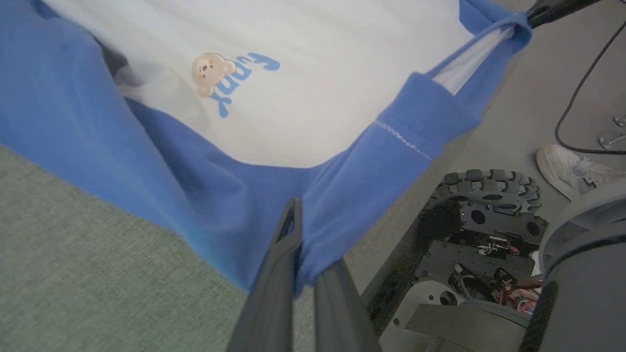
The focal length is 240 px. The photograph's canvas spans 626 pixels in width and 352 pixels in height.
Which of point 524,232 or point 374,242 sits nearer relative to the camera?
point 374,242

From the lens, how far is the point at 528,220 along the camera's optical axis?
1.217 ft

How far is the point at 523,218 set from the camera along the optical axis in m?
0.37

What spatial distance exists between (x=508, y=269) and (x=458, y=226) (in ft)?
0.34

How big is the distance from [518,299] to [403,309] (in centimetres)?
18.4

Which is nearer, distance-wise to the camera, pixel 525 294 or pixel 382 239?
pixel 382 239

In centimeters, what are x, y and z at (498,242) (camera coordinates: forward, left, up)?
(35.3, -28.1, -10.9)

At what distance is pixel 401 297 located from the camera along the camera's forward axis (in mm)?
288

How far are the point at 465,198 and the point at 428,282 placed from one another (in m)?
0.15

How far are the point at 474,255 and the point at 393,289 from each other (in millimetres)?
138

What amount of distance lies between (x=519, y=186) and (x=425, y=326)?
0.28 metres

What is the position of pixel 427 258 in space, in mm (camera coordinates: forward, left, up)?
(324, -157, -120)

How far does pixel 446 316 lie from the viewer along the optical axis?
23.7 centimetres

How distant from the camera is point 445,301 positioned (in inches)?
11.64

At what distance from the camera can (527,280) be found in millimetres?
334

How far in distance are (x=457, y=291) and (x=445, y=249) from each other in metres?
0.05

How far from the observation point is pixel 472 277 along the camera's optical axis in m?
0.33

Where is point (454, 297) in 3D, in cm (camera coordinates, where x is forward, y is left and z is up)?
(29.6, -18.0, -16.1)

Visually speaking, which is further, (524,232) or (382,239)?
(524,232)

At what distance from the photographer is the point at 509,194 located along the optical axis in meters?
0.37

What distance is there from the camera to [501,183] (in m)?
0.37
